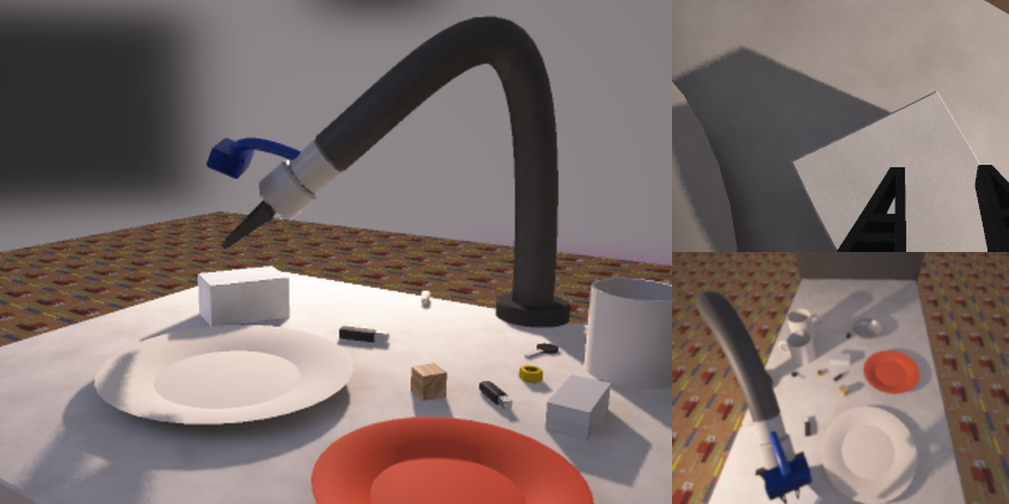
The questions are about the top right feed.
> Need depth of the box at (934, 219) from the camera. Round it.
13 centimeters.
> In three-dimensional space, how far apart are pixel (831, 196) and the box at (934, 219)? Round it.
4 centimeters.
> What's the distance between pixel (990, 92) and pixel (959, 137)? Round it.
7 centimeters.
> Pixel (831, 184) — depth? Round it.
13 centimeters.
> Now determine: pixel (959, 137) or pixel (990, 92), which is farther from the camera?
Pixel (990, 92).
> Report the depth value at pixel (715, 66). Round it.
20 centimeters.
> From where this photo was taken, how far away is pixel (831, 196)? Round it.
13 centimeters.
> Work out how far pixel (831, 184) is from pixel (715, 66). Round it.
11 centimeters.
